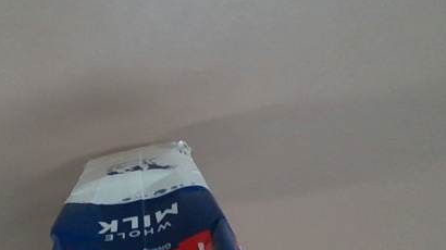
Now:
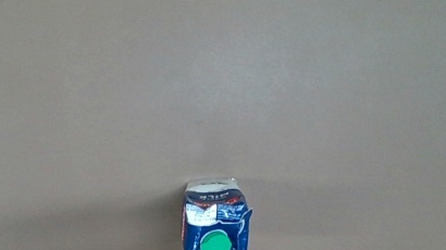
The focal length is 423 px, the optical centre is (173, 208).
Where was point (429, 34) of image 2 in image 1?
out of view
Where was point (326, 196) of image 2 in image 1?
[422, 166]
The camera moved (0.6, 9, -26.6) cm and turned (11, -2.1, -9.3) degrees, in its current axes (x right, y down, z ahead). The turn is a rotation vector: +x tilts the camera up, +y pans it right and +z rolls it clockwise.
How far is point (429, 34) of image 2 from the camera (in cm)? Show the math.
Match in image 1: out of view, so can't triangulate
Depth ~ 58.8 cm
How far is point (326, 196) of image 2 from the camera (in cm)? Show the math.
Match in image 1: (422, 166)
Lens distortion: small
Without the rotation = (422, 166) rotated by (-11, 2.1, 9.3) degrees = (443, 291)
Disparity in x = 443 - 326 = 117 px
Pixels from centre = 443 - 173 = 270 px
Depth = (focal length * move right - pixels from centre * move ahead) / disparity = (423 * 0.6 - 270 * (-26.6)) / 117 = (253.8 - (-7182)) / 117 = 7435.8 / 117 = 63.6 cm
